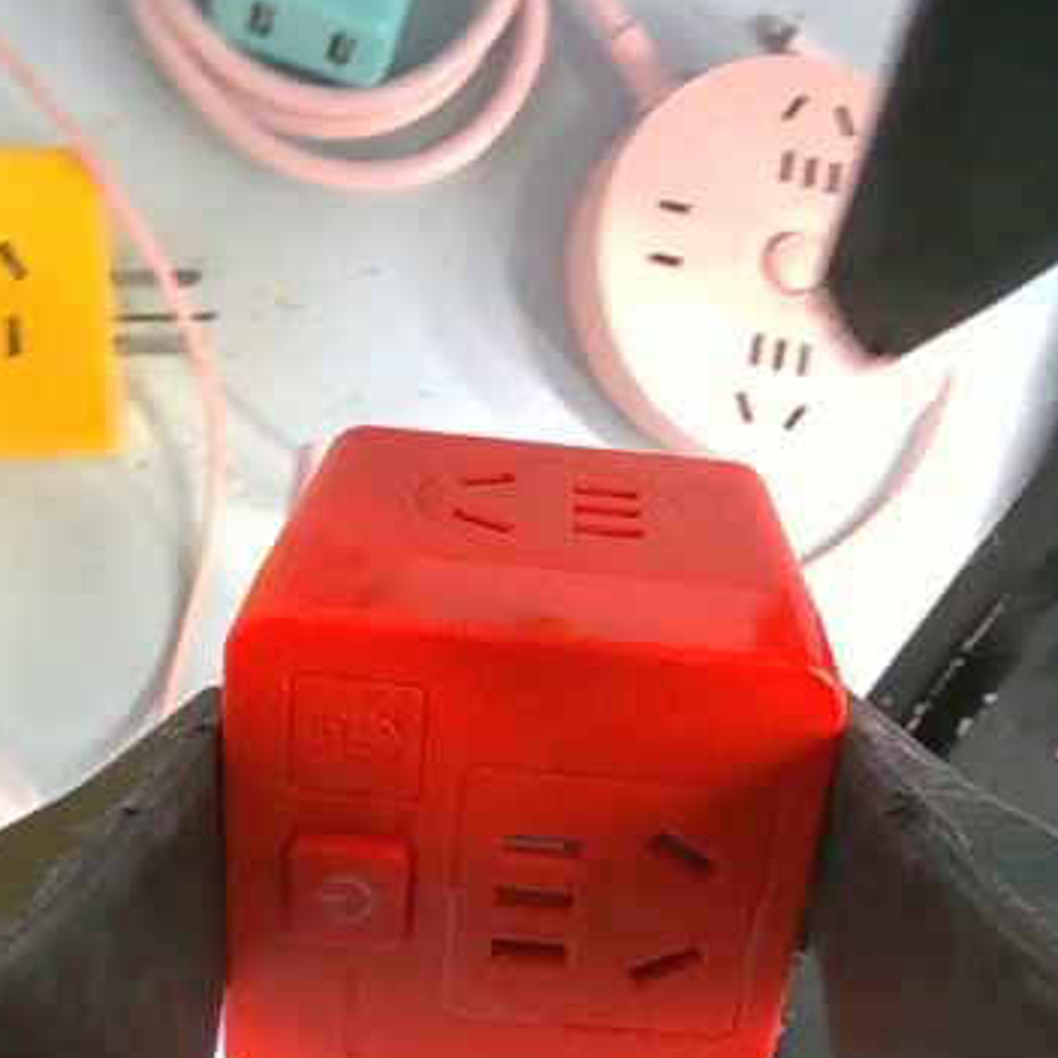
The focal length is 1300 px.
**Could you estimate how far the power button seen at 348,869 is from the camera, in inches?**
4.9 inches.

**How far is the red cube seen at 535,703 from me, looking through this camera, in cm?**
12.0 centimetres.

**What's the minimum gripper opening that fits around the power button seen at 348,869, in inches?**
0.5 inches.

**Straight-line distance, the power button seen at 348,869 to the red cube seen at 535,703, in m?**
0.025 metres.

